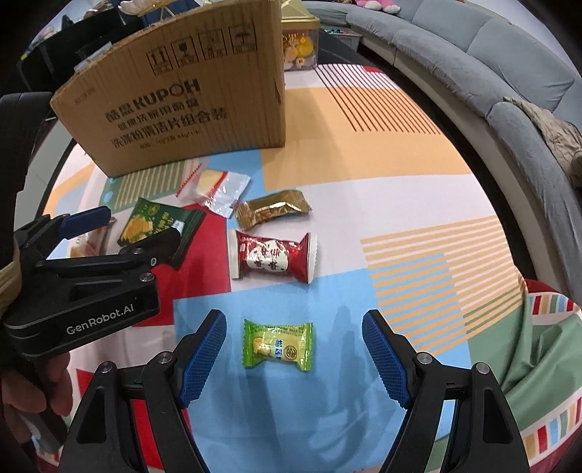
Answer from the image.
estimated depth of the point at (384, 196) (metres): 0.184
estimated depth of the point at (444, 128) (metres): 0.806
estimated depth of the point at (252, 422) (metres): 0.118
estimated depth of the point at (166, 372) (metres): 0.064
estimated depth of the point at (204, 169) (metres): 0.192
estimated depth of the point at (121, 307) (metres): 0.075
